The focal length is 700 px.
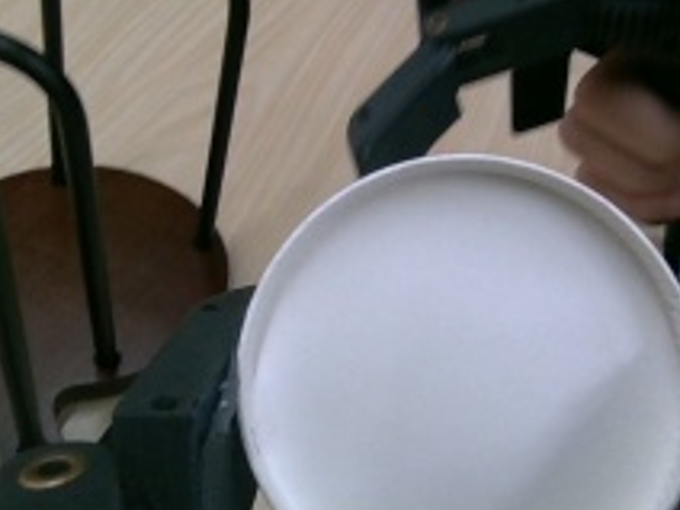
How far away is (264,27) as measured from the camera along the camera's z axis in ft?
1.40

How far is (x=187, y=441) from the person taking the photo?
0.07 meters

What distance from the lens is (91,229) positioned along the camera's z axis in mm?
190

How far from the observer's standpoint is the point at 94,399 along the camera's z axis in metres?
0.24

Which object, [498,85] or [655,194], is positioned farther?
[498,85]

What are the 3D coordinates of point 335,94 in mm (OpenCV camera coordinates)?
(-2, -89, 395)

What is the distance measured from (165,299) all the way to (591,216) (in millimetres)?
203

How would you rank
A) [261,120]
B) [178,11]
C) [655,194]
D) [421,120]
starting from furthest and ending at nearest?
1. [178,11]
2. [261,120]
3. [655,194]
4. [421,120]

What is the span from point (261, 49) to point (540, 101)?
24.0 cm

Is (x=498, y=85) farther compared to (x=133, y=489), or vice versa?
(x=498, y=85)

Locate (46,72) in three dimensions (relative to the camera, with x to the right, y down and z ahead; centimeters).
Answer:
(-6.3, -3.9, 15.6)

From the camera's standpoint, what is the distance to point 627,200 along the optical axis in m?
0.21

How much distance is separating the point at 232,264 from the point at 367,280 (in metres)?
0.21

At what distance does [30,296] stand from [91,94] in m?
0.14

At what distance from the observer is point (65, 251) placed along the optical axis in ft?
0.88

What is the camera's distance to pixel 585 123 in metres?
0.21

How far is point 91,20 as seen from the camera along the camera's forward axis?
39.3 centimetres

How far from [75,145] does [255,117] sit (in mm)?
202

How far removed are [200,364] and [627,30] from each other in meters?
0.15

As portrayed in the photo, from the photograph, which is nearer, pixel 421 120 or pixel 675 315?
pixel 675 315

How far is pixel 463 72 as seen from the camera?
17.9 centimetres

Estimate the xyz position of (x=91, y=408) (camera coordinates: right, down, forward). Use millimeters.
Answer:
(-83, 52, 237)

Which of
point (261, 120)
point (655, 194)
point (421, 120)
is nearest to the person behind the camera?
point (421, 120)
